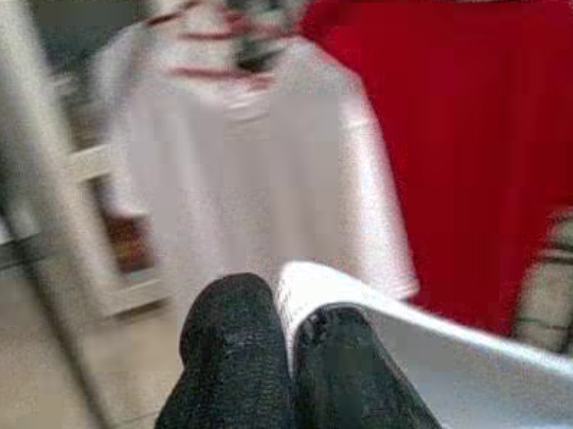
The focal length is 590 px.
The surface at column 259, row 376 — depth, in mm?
66 mm
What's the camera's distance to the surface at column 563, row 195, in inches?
28.9 in
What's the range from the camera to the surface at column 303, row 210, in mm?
638 mm
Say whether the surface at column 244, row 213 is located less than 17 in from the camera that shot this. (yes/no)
no
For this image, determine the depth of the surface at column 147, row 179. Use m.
0.705 m
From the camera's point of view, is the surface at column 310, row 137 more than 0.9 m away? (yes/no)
no
